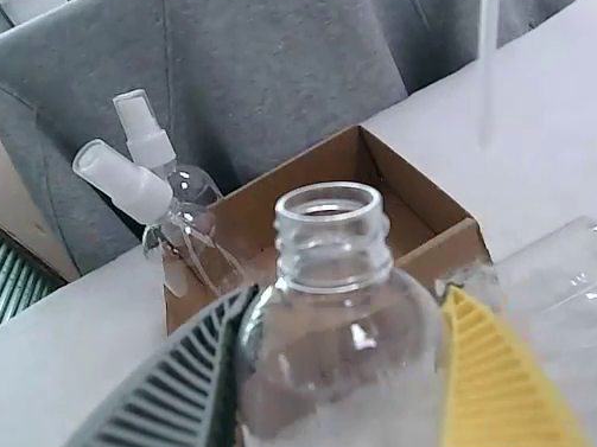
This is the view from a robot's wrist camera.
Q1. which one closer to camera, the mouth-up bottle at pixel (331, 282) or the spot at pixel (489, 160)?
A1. The mouth-up bottle at pixel (331, 282)

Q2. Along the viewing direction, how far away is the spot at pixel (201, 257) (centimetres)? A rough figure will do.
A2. 28 cm

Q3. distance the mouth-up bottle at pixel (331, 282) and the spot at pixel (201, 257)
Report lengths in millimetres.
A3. 185 mm

